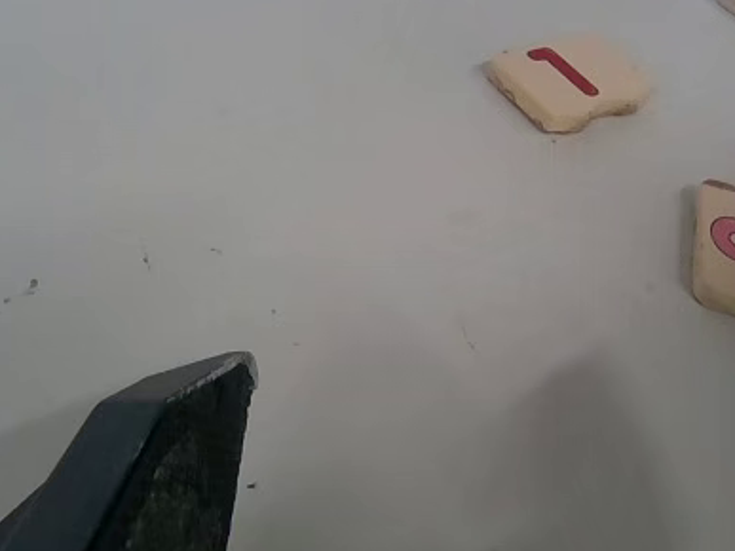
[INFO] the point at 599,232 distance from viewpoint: 6.0in
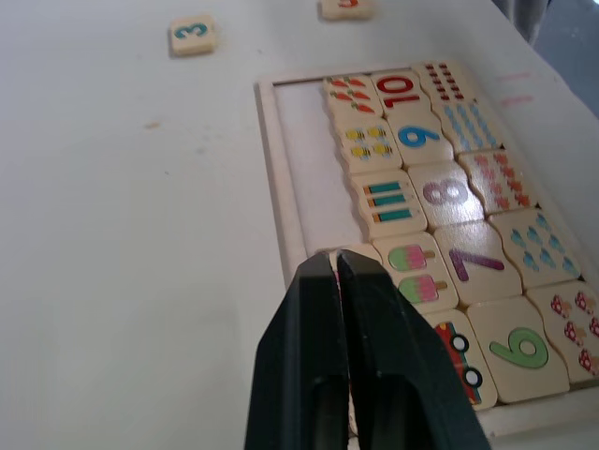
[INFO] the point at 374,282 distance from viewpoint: 3.1in
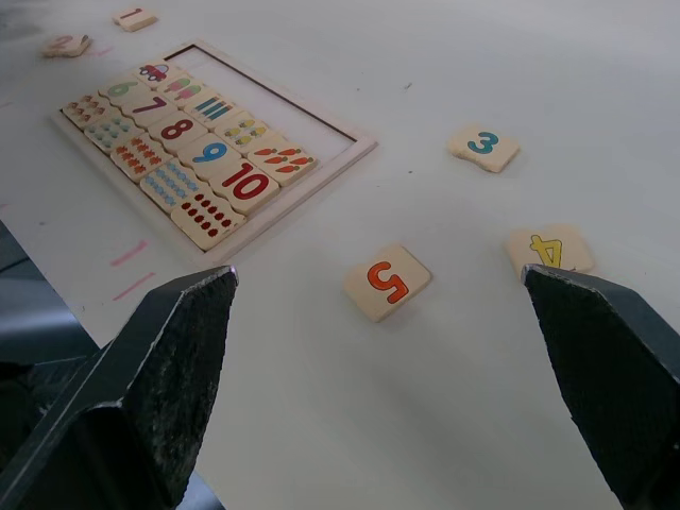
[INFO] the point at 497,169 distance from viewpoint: 9.2in
